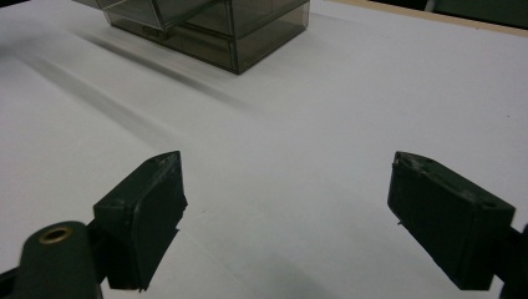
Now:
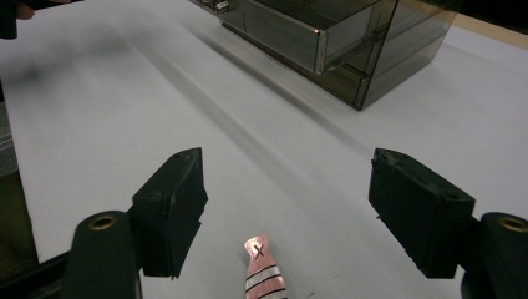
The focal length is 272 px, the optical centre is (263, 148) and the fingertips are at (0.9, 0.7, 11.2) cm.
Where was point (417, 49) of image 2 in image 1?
[281, 14]
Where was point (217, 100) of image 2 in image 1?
[99, 88]
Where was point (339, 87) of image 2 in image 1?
[221, 59]
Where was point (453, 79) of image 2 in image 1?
[325, 39]
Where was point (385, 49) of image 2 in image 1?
[234, 6]
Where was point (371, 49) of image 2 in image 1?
[226, 11]
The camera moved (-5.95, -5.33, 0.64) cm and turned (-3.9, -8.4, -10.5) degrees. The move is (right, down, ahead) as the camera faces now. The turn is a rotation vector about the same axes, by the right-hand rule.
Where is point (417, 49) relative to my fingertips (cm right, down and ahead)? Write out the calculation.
In image 1: (281, 14)
Lens distortion: small
Without the rotation = (281, 14) rotated by (3.9, 8.4, 10.5) degrees = (351, -4)
Parallax in x = 351 - 417 = -66 px
Pixels from centre = 351 - 263 = 88 px
Depth = (focal length * move right - pixels from centre * move ahead) / parallax = (272 * (-5.95) - 88 * 0.64) / (-66) = (-1618.4 - 56.32) / (-66) = -1674.72 / (-66) = 25.4 cm
Right of the camera: about 14.5 cm
Down from the camera: about -9.5 cm
Offset = (right, down, depth) - fingertips = (14.5, -9.5, 25.4) - (0.9, 0.7, 11.2) = (13.6, -10.2, 14.2) cm
Would the fingertips close on that exact spot? no
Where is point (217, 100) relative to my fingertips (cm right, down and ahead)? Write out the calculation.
In image 1: (99, 88)
Lens distortion: small
Without the rotation = (99, 88) rotated by (3.9, 8.4, 10.5) degrees = (161, 49)
Parallax in x = 161 - 217 = -56 px
Pixels from centre = 161 - 263 = -102 px
Depth = (focal length * move right - pixels from centre * move ahead) / parallax = (272 * (-5.95) - (-102) * 0.64) / (-56) = (-1618.4 - (-65.28)) / (-56) = -1553.12 / (-56) = 27.7 cm
Right of the camera = (x - centre x) * depth / focal length = (217 - 263) * 27.7 / 272 = -4.7 cm
Down from the camera = (y - centre y) * depth / focal length = (100 - 148) * 27.7 / 272 = -4.9 cm
Offset = (right, down, depth) - fingertips = (-4.7, -4.9, 27.7) - (0.9, 0.7, 11.2) = (-5.6, -5.6, 16.5) cm
Would the fingertips close on that exact spot? no
